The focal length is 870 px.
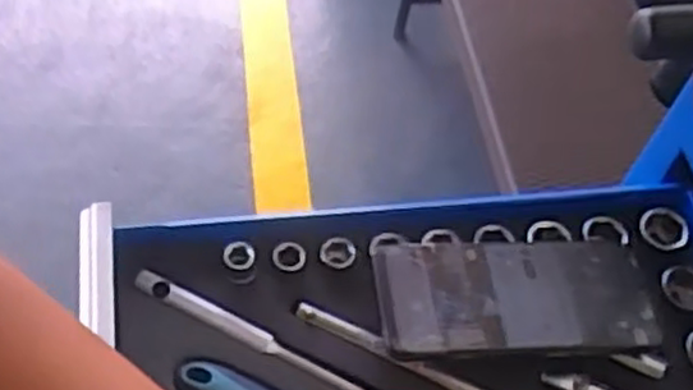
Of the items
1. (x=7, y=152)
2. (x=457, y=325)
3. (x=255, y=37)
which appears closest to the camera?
(x=457, y=325)

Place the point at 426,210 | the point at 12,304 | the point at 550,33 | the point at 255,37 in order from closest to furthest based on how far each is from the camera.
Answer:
the point at 12,304 → the point at 426,210 → the point at 550,33 → the point at 255,37

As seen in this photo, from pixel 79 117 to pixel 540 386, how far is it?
1439 millimetres

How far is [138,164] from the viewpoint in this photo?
1702 millimetres

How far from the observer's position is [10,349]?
1.296ft

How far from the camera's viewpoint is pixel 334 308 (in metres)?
0.54

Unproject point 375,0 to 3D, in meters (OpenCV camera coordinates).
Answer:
(0.057, -0.407, 1.842)

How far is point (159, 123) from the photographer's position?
5.839 feet

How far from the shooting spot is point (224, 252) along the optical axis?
1.774 ft

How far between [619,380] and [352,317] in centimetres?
16.5

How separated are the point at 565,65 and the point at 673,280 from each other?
3.198 feet

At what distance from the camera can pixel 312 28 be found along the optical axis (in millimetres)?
1913

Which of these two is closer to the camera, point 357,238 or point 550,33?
point 357,238

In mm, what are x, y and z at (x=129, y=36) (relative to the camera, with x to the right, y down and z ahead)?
(-480, -351, 1883)

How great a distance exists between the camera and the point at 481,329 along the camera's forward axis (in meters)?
0.52

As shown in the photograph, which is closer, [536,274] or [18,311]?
[18,311]

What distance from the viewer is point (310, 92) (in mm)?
1823

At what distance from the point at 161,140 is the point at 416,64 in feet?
1.75

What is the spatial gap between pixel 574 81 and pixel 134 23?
964mm

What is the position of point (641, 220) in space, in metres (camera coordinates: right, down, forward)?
(0.192, 0.017, 0.595)

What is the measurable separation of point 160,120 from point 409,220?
4.250 feet

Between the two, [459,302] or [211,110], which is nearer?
[459,302]

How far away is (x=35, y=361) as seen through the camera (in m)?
0.40
